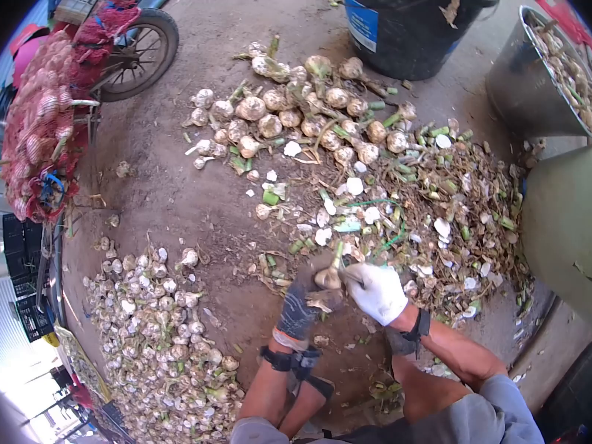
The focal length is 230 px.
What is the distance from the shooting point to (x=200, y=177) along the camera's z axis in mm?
603

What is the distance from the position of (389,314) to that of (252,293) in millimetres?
395

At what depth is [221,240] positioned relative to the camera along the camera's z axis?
602 millimetres

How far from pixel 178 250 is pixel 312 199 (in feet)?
1.47

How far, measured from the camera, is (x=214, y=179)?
589mm

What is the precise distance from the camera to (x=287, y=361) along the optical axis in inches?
13.24

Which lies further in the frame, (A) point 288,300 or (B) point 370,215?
(B) point 370,215

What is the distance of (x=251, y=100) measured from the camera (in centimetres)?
45.5

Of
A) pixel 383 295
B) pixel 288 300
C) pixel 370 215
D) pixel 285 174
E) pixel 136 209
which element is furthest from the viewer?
pixel 136 209

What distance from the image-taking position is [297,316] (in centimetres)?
33.8

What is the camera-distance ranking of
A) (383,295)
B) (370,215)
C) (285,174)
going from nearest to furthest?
(383,295)
(370,215)
(285,174)

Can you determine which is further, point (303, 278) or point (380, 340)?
point (380, 340)

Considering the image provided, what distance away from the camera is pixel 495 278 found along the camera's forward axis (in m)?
0.42

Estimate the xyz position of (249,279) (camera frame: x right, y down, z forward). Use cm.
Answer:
(-12.7, 15.5, 59.5)

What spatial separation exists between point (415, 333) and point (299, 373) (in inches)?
8.78

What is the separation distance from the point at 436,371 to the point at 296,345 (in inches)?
19.92

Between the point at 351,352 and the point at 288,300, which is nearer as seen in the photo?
the point at 288,300

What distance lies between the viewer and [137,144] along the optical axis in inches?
25.88

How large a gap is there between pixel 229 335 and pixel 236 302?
0.14 m

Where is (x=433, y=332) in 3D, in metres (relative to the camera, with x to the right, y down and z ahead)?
(0.226, 0.182, 0.292)

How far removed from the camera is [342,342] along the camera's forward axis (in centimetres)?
55.6

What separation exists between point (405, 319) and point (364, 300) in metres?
0.08

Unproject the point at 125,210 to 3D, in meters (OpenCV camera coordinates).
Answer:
(-0.665, -0.048, 0.702)
